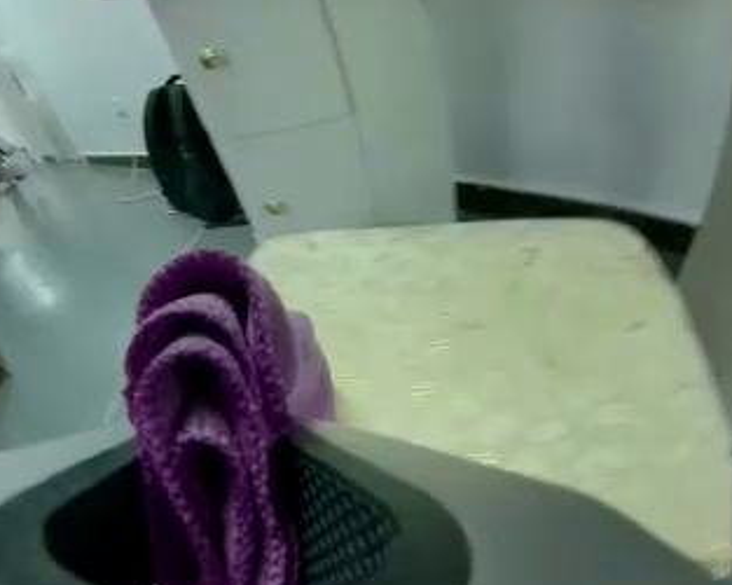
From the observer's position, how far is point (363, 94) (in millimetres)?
388

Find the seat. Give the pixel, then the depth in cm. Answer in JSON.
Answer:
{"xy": [532, 335], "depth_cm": 22.3}

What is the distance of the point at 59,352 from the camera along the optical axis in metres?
0.828

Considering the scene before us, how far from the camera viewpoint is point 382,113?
41.7 cm

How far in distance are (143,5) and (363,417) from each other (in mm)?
1527

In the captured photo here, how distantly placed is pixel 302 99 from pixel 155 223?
1200 mm

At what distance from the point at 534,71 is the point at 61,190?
9.088 feet

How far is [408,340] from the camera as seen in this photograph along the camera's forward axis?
0.763 feet

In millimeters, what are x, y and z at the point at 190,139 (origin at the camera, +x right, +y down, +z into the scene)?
(-521, -481, 933)

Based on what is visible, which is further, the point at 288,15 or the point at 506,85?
the point at 506,85

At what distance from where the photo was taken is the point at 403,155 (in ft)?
1.553

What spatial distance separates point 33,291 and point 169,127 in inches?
37.99

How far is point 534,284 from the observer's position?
0.249 m

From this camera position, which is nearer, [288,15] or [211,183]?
[288,15]

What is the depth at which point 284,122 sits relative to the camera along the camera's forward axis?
390 mm

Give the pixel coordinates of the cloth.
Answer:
(211,431)

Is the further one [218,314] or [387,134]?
[387,134]

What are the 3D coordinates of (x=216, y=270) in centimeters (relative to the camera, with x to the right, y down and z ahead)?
(-3.4, -0.5, 7.7)

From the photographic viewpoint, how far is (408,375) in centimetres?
21.7
